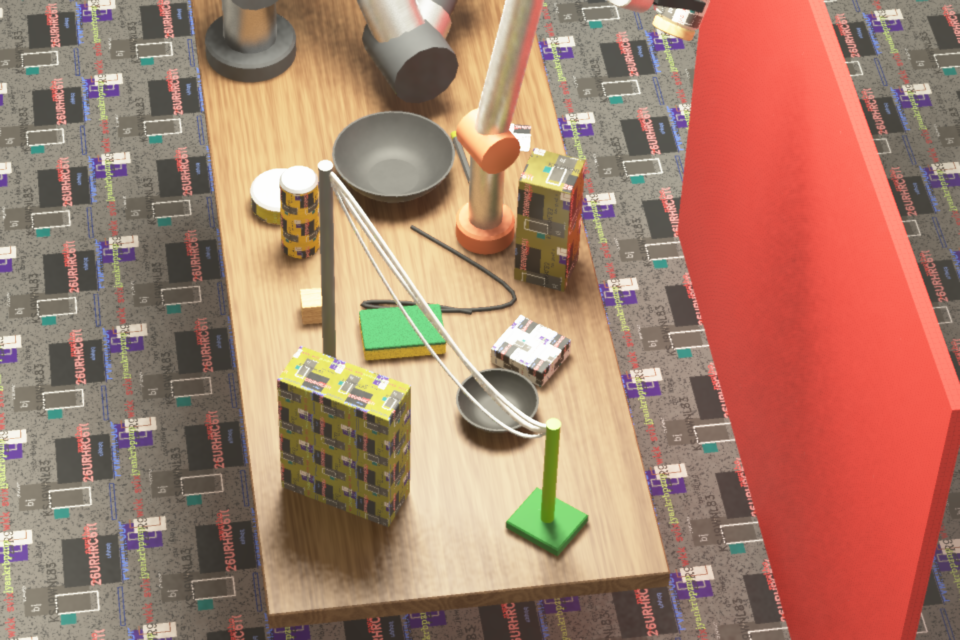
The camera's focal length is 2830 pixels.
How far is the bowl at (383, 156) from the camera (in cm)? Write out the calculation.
Real span ≈ 17.3 cm
Endpoints: (332, 156), (454, 156)
Span in pixels = 454 - 332 = 122 px
Distance = focal length × real span / span in pixels = 2830 × 17.3 / 122 = 401.3 cm
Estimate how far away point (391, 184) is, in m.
4.01
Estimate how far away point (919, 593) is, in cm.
365.3
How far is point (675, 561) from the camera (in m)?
4.48
